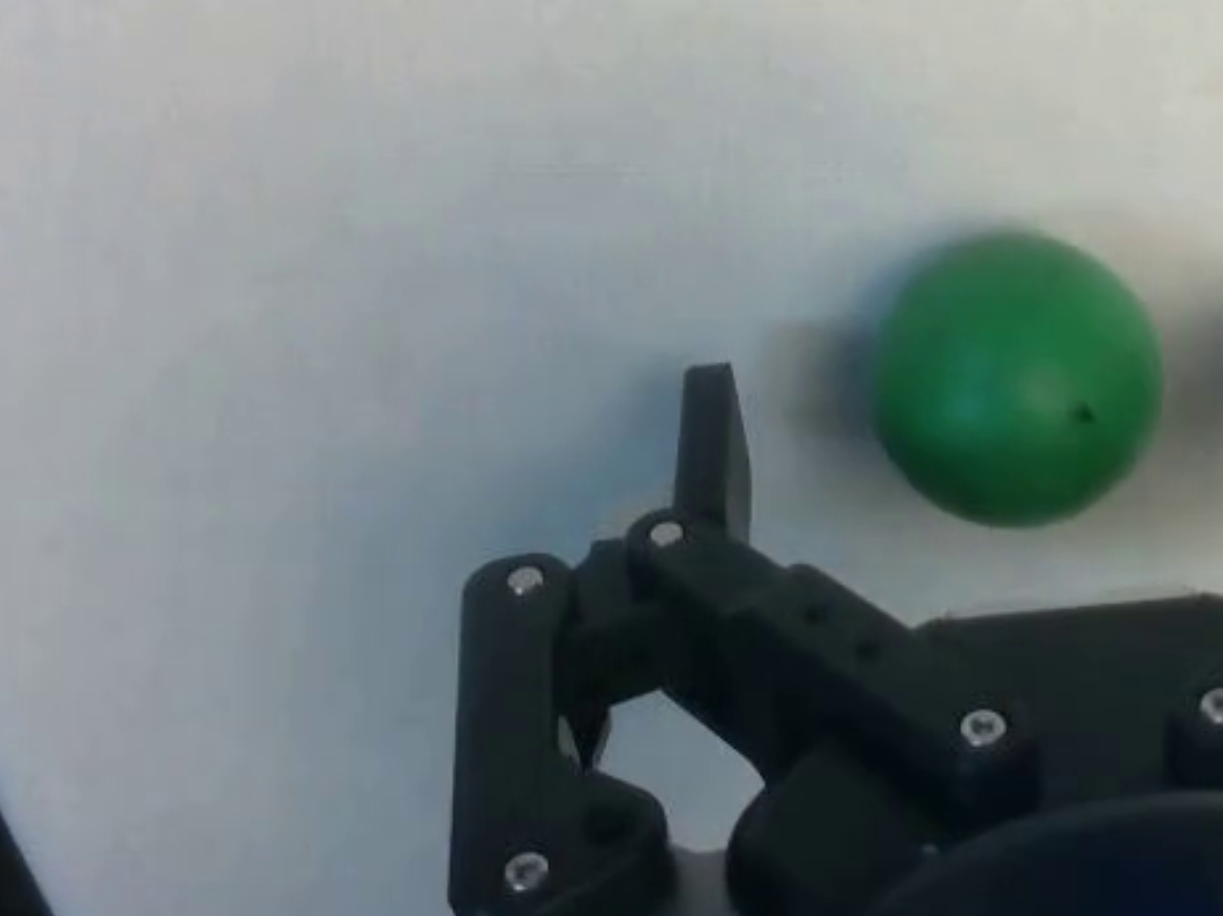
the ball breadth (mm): 43
